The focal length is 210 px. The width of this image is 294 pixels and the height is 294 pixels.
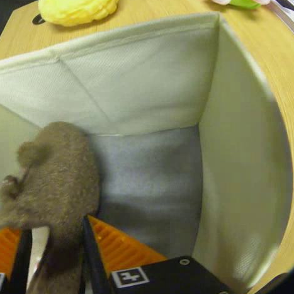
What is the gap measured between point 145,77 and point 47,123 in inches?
4.98

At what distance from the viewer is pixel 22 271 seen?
0.068 m

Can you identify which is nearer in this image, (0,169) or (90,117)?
(0,169)

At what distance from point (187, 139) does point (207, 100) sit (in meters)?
0.065

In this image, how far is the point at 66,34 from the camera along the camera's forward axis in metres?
0.326

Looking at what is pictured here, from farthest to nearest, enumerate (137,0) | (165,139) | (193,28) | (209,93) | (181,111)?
1. (137,0)
2. (165,139)
3. (181,111)
4. (209,93)
5. (193,28)

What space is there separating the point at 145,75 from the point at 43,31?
371 mm

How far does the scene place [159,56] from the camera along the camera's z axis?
0.372ft

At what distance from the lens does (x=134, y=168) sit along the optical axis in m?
0.230

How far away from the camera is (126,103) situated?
166 mm

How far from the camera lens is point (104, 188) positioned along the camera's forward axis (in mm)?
231

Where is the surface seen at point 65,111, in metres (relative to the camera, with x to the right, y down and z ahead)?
(-0.073, -0.037, 0.175)

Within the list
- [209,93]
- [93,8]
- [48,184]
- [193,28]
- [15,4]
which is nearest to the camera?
[193,28]

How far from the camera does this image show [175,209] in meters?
0.217

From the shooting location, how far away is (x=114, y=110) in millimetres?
178

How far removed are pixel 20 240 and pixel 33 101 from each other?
0.127 metres

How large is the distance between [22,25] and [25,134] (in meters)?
0.414

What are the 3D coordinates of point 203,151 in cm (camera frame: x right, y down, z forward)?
(6.1, 0.6, 21.2)

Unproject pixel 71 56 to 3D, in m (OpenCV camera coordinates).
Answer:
(-0.040, -0.060, 0.104)

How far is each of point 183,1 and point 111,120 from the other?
13.09 inches

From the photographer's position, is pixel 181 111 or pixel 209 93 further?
pixel 181 111

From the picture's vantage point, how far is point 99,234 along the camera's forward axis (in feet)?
0.385

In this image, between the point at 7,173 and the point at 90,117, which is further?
the point at 90,117
